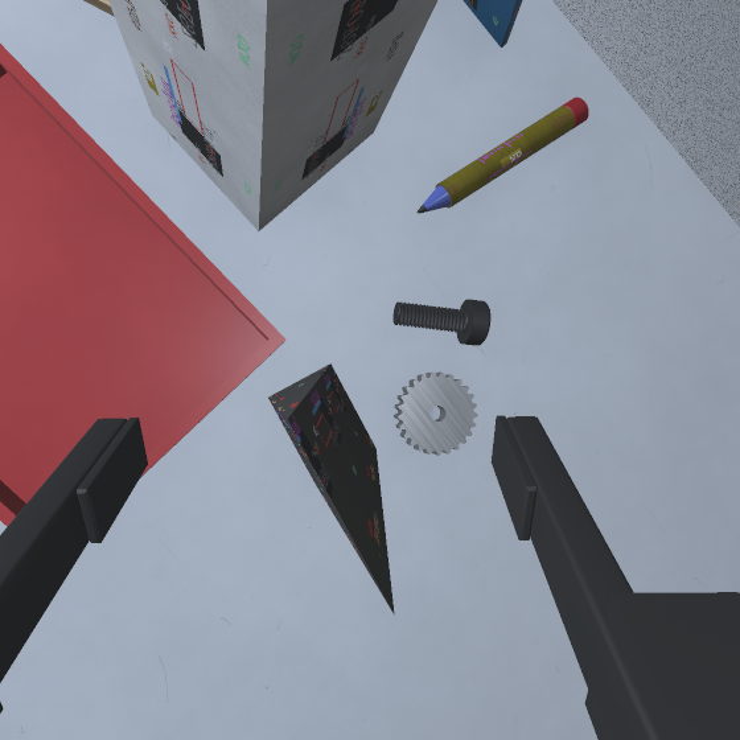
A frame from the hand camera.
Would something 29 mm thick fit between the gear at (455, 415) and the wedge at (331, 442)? no
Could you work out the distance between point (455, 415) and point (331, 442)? 139 mm
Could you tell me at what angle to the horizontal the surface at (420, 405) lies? 0 degrees
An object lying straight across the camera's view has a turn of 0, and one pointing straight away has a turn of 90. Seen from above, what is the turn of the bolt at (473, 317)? 5 degrees
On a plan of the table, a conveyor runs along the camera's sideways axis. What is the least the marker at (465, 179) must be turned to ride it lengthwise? 34 degrees
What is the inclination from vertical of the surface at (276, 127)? 0 degrees
